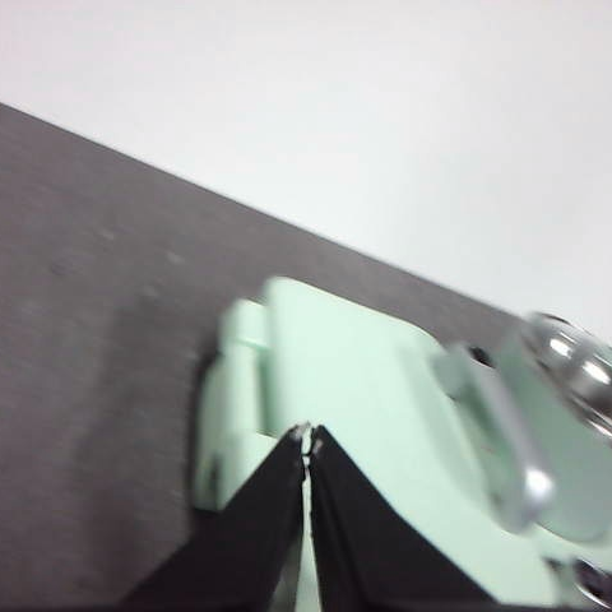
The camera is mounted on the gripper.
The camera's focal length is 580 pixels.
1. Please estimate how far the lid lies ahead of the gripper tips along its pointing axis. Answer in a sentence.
For the fingertips to be even with the lid, the arm must advance 278 mm.
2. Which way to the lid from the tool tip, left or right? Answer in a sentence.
To reach the lid, the hand has to go right.
